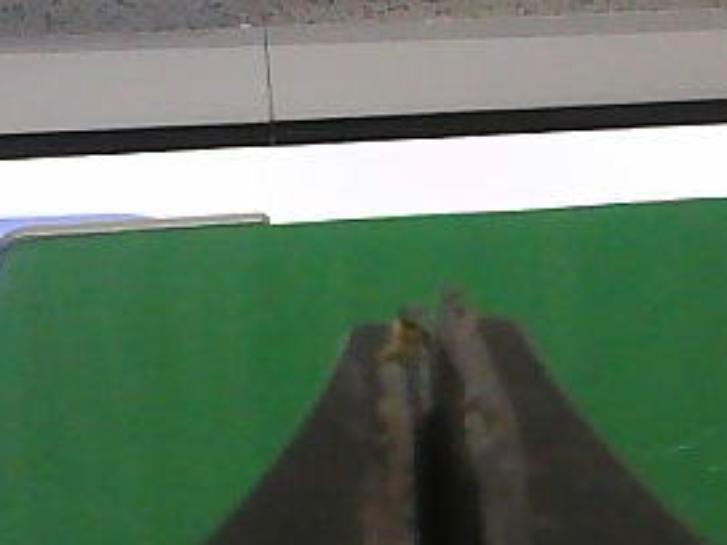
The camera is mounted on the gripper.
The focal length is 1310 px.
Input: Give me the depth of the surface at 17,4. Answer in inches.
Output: The depth of the surface at 17,4 is 20.3 inches.
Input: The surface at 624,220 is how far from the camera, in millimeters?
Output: The range from the camera to the surface at 624,220 is 372 millimeters.
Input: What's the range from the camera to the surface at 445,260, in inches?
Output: Along the camera's viewing axis, the surface at 445,260 is 14.0 inches out.
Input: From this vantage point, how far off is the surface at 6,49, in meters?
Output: The distance from the camera to the surface at 6,49 is 0.528 meters.
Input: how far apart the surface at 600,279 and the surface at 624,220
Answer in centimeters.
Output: The surface at 624,220 lies at a distance from the surface at 600,279 of about 3.3 centimeters.
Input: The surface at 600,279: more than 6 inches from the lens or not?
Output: Yes
